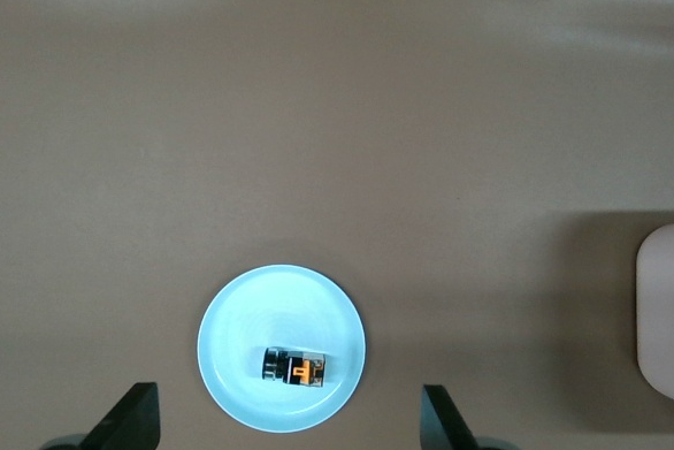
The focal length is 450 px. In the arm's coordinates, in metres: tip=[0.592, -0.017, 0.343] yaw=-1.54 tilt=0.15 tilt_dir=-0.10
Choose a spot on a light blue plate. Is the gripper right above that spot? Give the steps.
Light blue plate: pixel (276, 305)
Going straight down, the gripper lands at: (303, 313)
Error right in the image ≈ -0.031 m
Error up in the image ≈ 0.009 m
Image right, in the arm's axes = (cos(yaw), sin(yaw)) = (cos(-1.54), sin(-1.54)) = (0.031, -1.000)
Image up, in the arm's axes = (-sin(yaw), cos(yaw)) = (1.000, 0.031)
Move = error right × image right + error up × image up = -0.031 × (0.031, -1.000) + 0.009 × (1.000, 0.031) = (0.008, 0.031) m
Goal = tip + move = (0.592, -0.017) + (0.008, 0.031) = (0.600, 0.014) m
Length of the move = √(0.008² + 0.031²) = 0.032 m
Lined up (within 0.02 m)? 0.032 ≥ 0.02, so no
